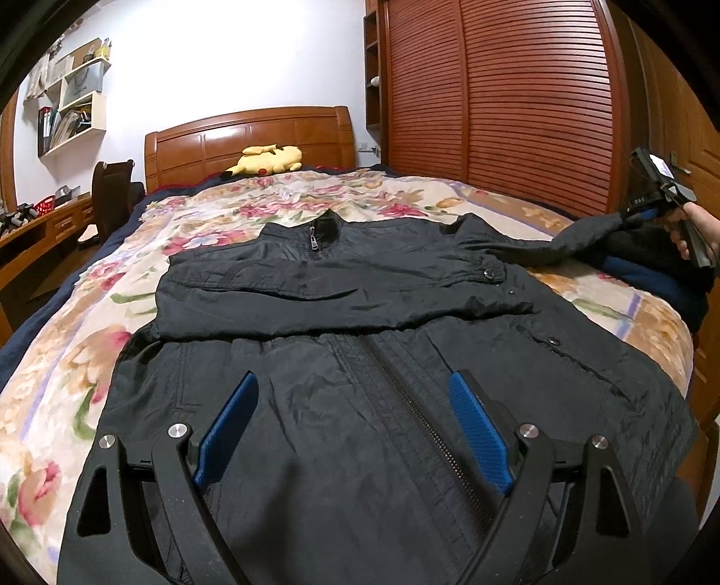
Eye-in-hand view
pixel of the black zip jacket - x=360, y=360
pixel of the wooden headboard - x=252, y=135
yellow plush toy pixel - x=266, y=160
viewer distance to the slatted wardrobe at pixel x=495, y=99 - 75.4 cm
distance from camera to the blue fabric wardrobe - blue fabric wardrobe not visible
